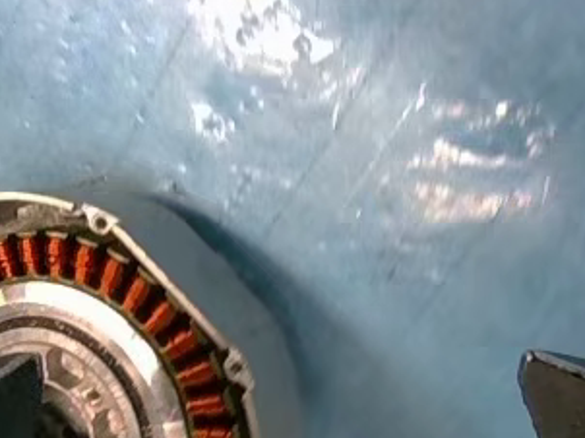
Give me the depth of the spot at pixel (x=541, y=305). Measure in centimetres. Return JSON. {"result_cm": 14}
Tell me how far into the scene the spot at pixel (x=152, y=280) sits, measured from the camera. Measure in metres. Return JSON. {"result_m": 0.13}
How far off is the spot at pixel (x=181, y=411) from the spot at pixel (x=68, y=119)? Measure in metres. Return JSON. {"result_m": 0.07}
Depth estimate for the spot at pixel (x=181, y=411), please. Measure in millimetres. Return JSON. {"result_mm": 133}
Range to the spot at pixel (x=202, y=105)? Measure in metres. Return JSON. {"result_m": 0.15}
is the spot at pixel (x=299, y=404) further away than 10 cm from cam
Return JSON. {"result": true}
